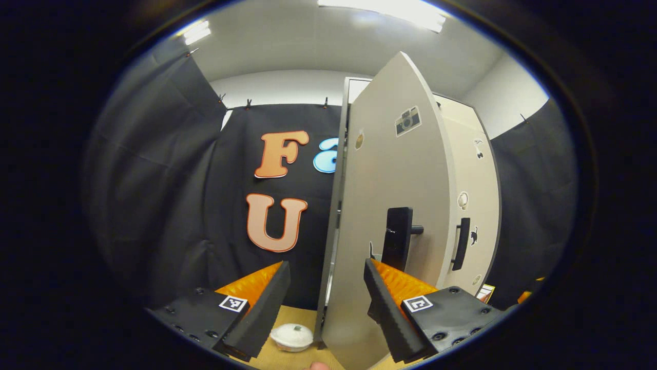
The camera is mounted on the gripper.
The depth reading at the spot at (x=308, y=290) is 738 mm.
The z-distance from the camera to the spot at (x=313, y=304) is 721 mm.
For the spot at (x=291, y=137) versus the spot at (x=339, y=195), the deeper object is the spot at (x=291, y=137).
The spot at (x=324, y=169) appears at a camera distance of 883 mm.
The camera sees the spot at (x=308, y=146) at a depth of 899 mm.
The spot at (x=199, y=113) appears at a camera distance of 609 mm.
